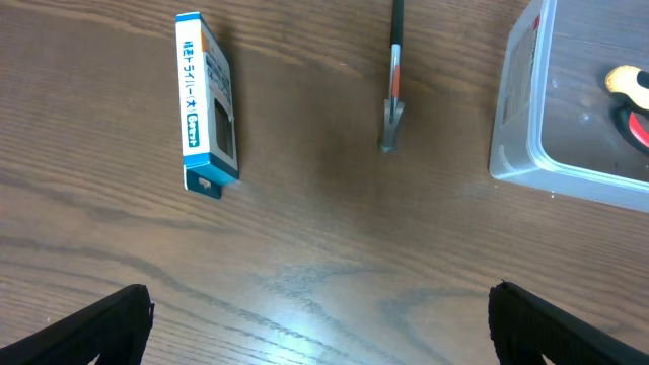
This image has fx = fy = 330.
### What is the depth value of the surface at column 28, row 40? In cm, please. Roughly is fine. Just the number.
36

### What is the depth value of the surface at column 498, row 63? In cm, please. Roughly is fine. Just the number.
34

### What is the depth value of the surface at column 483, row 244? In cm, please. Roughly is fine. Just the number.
30

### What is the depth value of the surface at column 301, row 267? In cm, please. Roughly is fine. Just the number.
31

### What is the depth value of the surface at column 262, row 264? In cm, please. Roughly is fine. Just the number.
31

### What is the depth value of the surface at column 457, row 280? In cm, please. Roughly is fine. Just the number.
30

